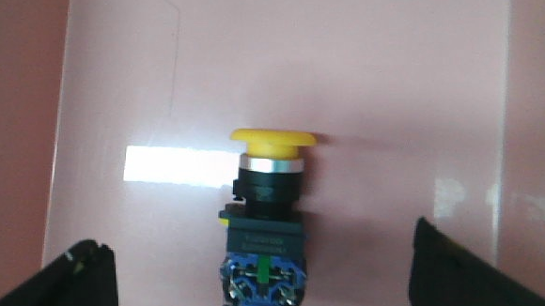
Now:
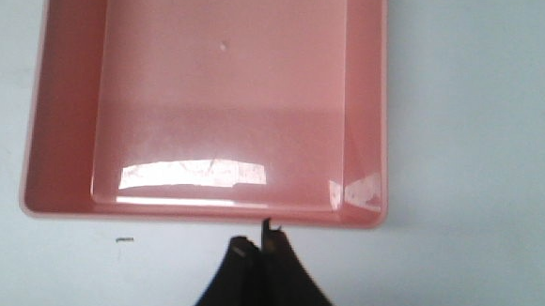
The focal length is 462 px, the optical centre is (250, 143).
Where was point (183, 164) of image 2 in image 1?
out of view
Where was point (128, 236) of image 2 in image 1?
out of view
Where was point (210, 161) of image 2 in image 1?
out of view
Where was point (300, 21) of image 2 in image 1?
[411, 158]
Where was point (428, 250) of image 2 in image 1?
out of view
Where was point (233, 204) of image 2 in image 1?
out of view
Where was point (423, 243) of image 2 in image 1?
out of view
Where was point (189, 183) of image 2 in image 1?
out of view
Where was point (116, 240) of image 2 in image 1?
out of view
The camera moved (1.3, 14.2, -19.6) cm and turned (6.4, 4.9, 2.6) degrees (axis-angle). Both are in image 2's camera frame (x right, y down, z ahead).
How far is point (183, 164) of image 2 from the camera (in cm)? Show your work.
Match in image 1: out of view, so can't triangulate
Estimated depth ~ 40.4 cm
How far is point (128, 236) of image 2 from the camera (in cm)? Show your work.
Match in image 1: out of view, so can't triangulate
Estimated depth ~ 39.9 cm
